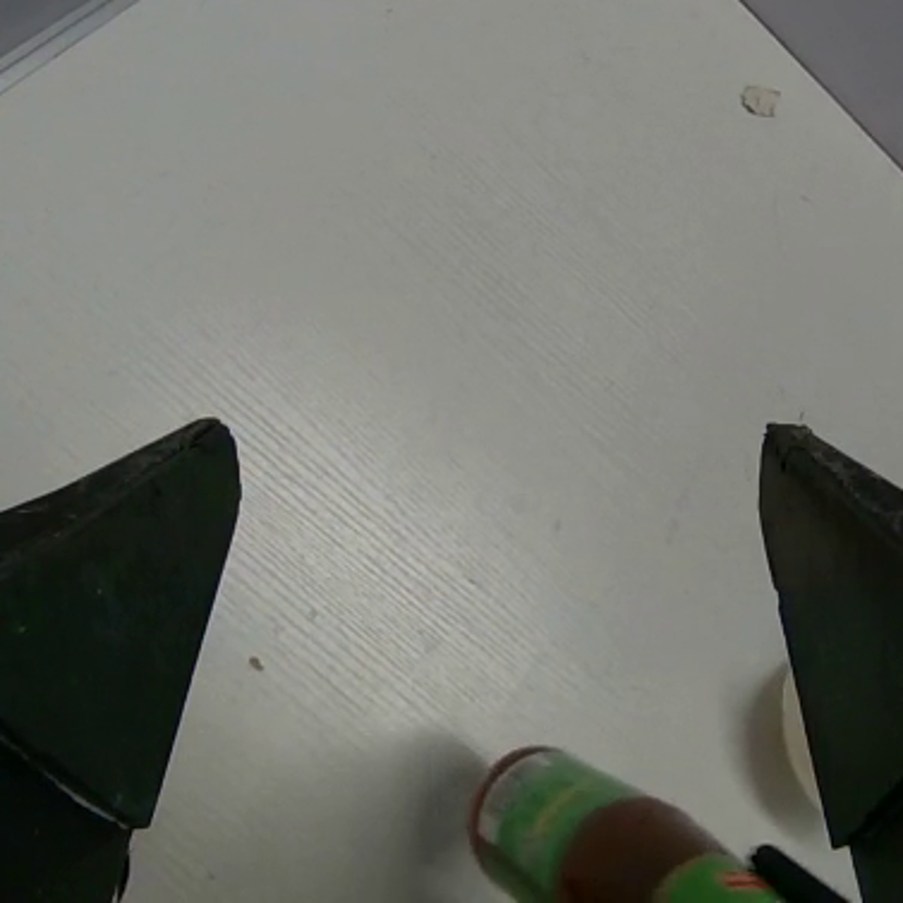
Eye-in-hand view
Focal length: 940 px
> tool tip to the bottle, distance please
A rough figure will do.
That's about 0.19 meters.
